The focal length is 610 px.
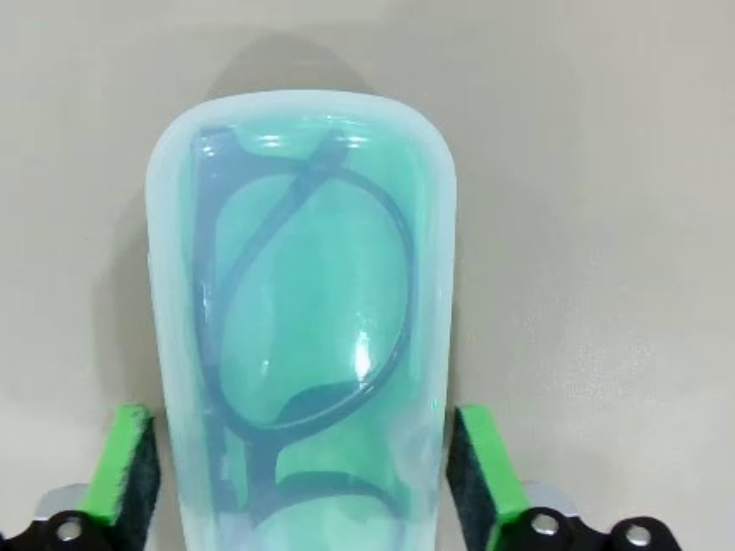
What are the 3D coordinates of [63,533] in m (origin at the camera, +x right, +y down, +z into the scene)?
(-0.052, 0.045, 0.090)

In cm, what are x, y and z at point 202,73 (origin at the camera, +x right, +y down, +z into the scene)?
(-3.7, -4.6, 13.0)

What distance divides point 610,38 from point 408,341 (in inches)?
3.54

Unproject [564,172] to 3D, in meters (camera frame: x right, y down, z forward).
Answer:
(0.049, -0.026, 0.145)

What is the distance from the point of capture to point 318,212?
121 mm

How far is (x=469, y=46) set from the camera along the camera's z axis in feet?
0.44

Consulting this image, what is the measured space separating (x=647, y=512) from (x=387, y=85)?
0.16 meters

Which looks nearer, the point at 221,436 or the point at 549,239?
the point at 221,436

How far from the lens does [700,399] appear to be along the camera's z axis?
0.17 metres

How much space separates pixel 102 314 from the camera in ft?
0.47

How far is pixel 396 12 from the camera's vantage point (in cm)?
13.1

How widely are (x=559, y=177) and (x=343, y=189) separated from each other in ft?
0.19

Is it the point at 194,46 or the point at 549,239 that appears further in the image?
the point at 549,239

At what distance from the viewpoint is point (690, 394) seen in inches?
6.62

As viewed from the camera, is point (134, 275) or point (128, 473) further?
point (134, 275)

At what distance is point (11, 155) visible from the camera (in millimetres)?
129

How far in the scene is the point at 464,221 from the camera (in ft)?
0.48

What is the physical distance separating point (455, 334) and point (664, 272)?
62 mm

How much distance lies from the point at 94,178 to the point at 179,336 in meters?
0.04

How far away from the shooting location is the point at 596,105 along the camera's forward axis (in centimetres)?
14.1

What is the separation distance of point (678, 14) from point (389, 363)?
11.7 cm
